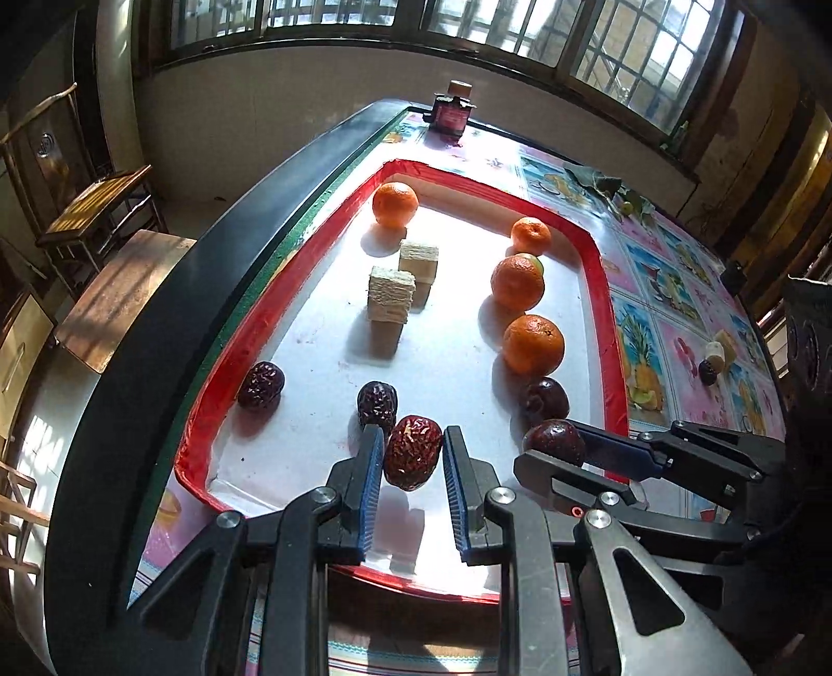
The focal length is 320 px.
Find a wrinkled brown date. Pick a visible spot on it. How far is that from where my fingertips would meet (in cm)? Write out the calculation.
Where the fingertips would meet: at (412, 434), depth ≈ 13.1 cm
Wrinkled brown date: at (411, 456), depth ≈ 11.4 cm
Forward = object depth - fingertip depth = 11.4 - 13.1 = -1.7 cm
Right of the fingertips ≈ 0.0 cm
Down from the fingertips ≈ 0.4 cm
Distance = √(forward² + right² + down²) = √((-1.7)² + 0.0² + 0.4²) = 1.7 cm
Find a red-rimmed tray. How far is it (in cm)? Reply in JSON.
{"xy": [307, 322], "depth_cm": 17.8}
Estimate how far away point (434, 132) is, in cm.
41.0
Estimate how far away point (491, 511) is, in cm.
7.4
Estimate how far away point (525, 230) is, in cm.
23.4
